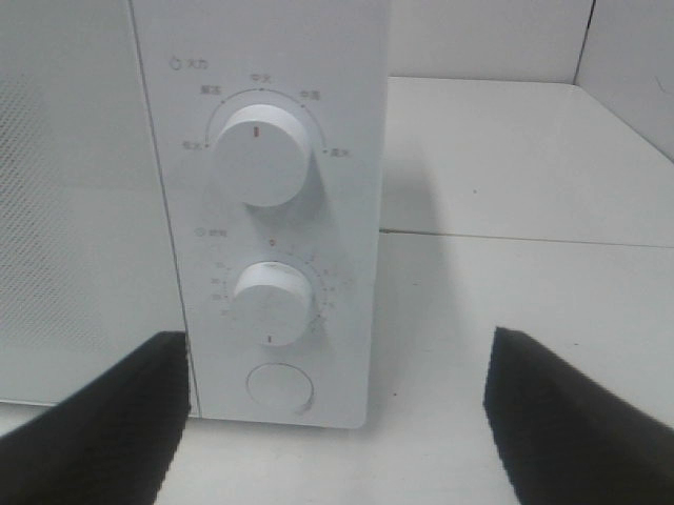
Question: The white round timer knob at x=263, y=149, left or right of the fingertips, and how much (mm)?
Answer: 26 mm to the left, more or less.

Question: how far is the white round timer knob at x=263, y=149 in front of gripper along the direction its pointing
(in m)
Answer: 0.096 m or so.

